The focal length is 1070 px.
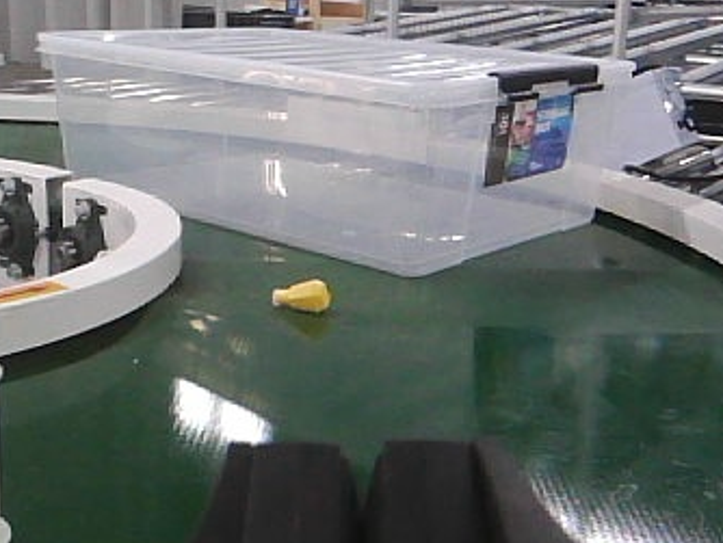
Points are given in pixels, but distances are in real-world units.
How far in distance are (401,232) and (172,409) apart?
350mm

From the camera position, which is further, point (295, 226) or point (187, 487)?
point (295, 226)

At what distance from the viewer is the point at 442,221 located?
96.1 cm

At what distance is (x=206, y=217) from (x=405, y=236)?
26.7 centimetres

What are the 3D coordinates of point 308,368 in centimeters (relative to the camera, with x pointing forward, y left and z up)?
(72.7, 3.7, -6.6)

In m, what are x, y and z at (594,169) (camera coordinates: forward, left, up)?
(1.149, -0.248, 0.110)

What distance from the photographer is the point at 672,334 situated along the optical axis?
2.705ft

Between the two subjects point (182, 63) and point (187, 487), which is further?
point (182, 63)

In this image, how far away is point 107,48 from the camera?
1142 mm

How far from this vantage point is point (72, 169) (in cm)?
126.4

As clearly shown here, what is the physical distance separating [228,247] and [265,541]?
935 millimetres

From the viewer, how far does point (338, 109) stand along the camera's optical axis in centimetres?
95.1

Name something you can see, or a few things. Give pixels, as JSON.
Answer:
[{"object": "clear lidded tub", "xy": [293, 161]}]

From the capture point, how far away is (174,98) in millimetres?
1099

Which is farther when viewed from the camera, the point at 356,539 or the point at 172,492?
the point at 172,492

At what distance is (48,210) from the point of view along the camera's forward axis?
3.675ft

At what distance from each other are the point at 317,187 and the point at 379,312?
19.3 centimetres

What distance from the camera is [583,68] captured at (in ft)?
3.47
